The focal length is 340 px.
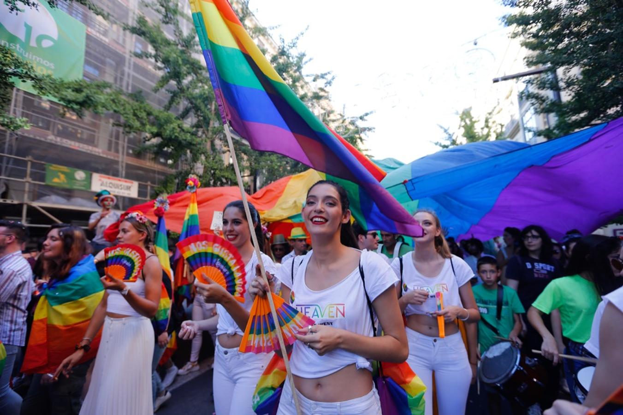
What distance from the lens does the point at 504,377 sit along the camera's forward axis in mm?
2854

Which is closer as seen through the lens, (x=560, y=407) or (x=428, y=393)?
(x=560, y=407)

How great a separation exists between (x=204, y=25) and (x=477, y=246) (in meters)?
6.78

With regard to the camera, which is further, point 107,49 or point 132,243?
point 107,49

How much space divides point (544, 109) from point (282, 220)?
5.51 m

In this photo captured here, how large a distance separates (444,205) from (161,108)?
13008 millimetres

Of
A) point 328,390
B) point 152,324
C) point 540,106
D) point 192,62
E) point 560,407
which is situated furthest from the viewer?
point 192,62

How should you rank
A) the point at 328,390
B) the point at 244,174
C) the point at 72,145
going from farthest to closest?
the point at 244,174
the point at 72,145
the point at 328,390

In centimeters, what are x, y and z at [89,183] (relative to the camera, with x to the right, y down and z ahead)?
(-723, -79, 1109)

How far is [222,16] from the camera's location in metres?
2.25

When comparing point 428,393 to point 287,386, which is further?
point 428,393

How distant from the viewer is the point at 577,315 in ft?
9.25

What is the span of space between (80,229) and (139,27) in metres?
11.6

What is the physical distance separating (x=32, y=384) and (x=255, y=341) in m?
2.83

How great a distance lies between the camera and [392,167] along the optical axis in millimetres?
6023

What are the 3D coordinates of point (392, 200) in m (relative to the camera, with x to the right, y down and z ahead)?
(0.56, -0.05, 2.33)

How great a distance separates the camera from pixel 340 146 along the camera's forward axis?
225 cm

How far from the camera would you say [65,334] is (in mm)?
3248

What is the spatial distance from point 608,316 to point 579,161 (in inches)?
163

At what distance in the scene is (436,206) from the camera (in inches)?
247

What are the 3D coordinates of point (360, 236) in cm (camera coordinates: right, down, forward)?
(65, 38, 445)

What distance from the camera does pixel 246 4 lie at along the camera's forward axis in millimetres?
14578

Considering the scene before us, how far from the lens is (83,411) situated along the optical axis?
8.84 feet
